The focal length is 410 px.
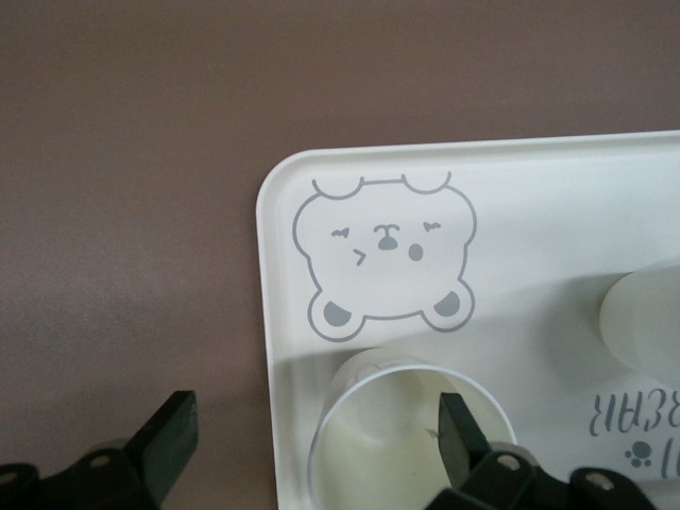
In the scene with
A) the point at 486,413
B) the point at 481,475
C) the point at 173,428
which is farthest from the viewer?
the point at 486,413

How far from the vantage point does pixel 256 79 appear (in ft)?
0.757

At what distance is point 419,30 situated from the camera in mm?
237

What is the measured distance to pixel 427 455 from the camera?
219 millimetres

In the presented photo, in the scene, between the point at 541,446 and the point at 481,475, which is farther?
the point at 541,446

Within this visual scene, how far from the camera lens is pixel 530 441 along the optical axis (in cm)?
23.3

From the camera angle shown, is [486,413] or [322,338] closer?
[486,413]

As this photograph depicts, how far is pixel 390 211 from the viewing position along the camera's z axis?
0.230m

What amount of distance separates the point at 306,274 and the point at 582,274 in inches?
6.27

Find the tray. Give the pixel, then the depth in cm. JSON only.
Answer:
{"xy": [531, 213], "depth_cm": 23.5}

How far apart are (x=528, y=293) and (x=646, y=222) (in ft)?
0.273

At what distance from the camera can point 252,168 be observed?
0.229 m

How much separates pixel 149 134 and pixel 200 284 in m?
0.088

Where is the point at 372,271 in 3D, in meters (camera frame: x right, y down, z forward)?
(0.016, 0.007, 0.230)

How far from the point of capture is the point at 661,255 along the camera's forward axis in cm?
24.0

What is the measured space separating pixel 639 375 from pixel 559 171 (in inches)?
5.05

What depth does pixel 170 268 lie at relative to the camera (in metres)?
0.226

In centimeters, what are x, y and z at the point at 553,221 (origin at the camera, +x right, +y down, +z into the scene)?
(12.1, -2.2, 23.6)
